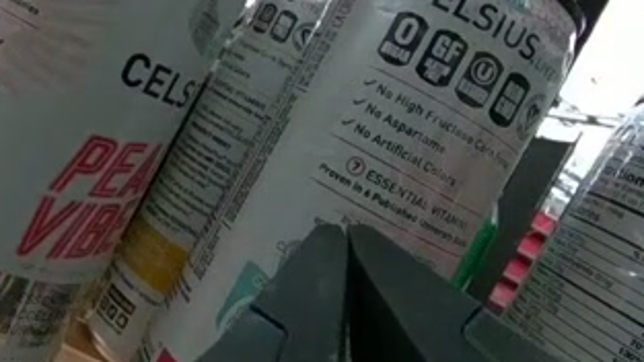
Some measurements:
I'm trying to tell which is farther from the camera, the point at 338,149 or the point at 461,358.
The point at 338,149.

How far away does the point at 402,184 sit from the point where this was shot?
5.5 inches.

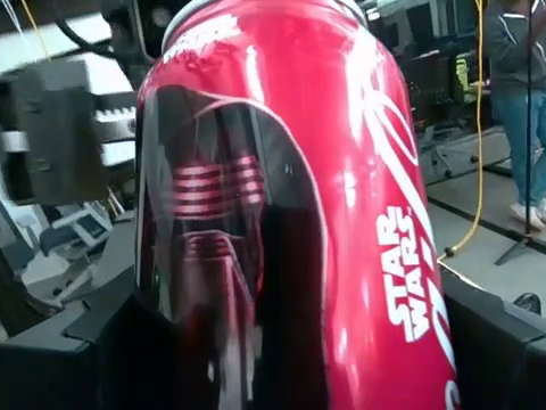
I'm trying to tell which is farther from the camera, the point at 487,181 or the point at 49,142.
The point at 487,181.

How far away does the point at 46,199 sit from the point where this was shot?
6.3 inches.

